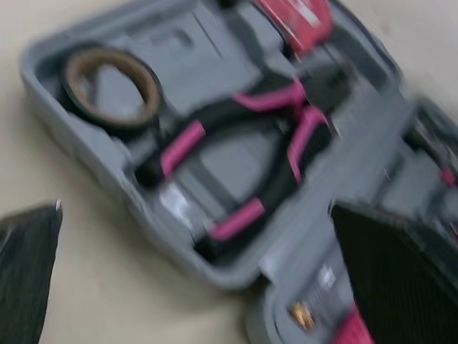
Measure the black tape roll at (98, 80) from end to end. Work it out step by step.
True size ~ 4.5 cm
Endpoints: (66, 61), (157, 116)
Apparent size = sqrt((157 - 66)**2 + (116 - 61)**2) = 106 px
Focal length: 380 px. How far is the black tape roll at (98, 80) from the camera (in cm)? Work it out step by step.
Depth = focal length * true size / apparent size = 380 * 4.5 / 106 = 16.1 cm
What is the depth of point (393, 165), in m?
0.20
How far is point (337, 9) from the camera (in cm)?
24.6
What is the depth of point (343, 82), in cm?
21.8
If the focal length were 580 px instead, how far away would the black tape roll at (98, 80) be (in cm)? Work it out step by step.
Depth = focal length * true size / apparent size = 580 * 4.5 / 106 = 24.6 cm
